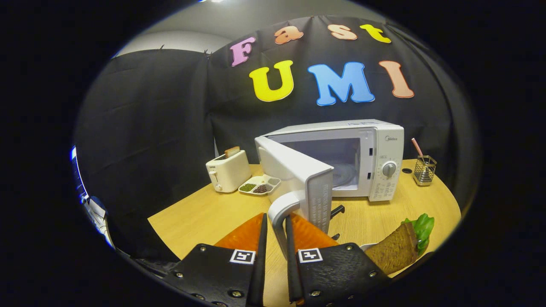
Question: Order the wooden table at pixel (x=204, y=217) and the white microwave at pixel (x=341, y=157) by distance to the camera: which is closest? Reply in plain English.
Answer: The nearer one is the wooden table.

Question: So how far away from us is pixel (x=189, y=159) in this picture? In cm, please. Reply in plain English.
Answer: Close to 90.8 cm.

Question: What distance is the cream toaster at pixel (x=228, y=170) from the camera at? In cm, please. Reply in plain English.
Answer: About 57.5 cm from the camera.

Question: What distance is pixel (x=184, y=102) from the camera at? In cm, please. Reply in plain English.
Answer: The depth is 80.2 cm.

Question: Is pixel (x=230, y=142) more remote from the camera than pixel (x=291, y=107)? (yes/no)
Answer: Yes

Question: Straight-line distance, the cream toaster at pixel (x=228, y=170) to the wooden table at pixel (x=204, y=217)? In cm, please. Reply in plain English.
Answer: 25.2 cm

